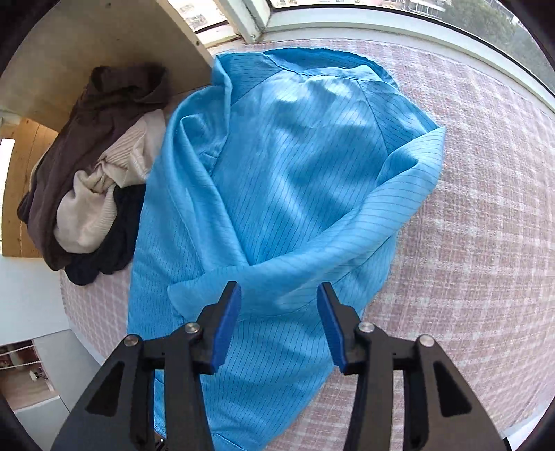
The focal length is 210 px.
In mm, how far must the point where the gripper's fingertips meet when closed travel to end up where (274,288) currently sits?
12

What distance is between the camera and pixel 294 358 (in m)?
0.15

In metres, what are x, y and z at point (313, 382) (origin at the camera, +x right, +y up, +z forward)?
(0.031, -0.132, 0.154)

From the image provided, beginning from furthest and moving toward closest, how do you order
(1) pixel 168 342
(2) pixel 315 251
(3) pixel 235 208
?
(3) pixel 235 208 > (2) pixel 315 251 > (1) pixel 168 342

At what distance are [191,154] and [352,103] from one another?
0.16m

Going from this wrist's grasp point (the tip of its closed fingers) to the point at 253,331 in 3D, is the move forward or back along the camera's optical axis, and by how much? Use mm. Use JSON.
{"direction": "forward", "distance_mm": 31}

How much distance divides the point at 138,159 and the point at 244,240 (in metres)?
0.16

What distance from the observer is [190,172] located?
0.19 m

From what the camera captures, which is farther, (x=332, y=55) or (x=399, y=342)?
(x=332, y=55)

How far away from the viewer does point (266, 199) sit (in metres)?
0.17

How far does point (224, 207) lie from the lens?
18.5 centimetres

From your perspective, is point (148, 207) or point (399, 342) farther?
point (148, 207)

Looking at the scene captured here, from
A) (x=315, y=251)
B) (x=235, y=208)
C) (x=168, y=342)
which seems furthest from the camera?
(x=235, y=208)

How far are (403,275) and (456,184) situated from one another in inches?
3.94

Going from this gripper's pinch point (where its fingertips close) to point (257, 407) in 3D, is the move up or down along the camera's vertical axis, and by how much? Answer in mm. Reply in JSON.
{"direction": "down", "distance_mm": 137}

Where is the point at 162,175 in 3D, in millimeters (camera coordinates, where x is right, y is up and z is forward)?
(-119, 59, 193)

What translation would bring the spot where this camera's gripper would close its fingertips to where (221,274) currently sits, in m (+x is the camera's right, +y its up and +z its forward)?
(-0.044, 0.004, 0.030)

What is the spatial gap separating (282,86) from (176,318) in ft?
0.86

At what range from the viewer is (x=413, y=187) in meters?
0.12

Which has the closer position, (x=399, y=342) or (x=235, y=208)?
(x=399, y=342)

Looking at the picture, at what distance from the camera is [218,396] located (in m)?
0.17

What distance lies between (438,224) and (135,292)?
0.32 metres

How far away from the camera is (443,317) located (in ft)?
0.45

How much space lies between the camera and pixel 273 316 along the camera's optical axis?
0.16m

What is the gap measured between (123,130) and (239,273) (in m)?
0.23

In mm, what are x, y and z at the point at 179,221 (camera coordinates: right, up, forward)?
(-94, 11, 190)

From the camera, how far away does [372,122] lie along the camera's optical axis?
15.7 cm
